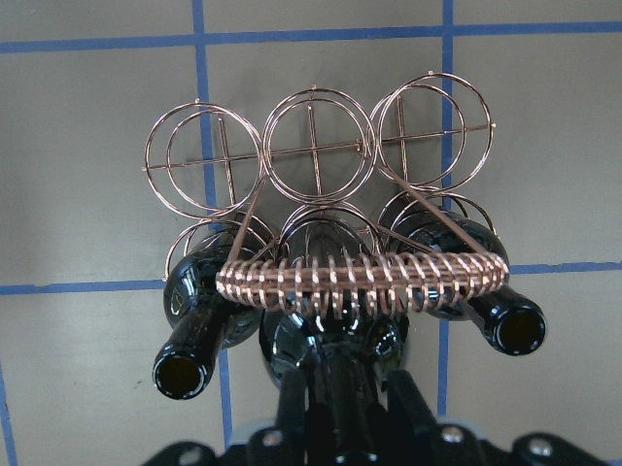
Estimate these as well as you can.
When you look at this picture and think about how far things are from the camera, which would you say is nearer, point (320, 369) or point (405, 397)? Point (405, 397).
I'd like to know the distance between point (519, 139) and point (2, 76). 510 mm.
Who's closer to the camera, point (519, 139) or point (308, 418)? Point (308, 418).
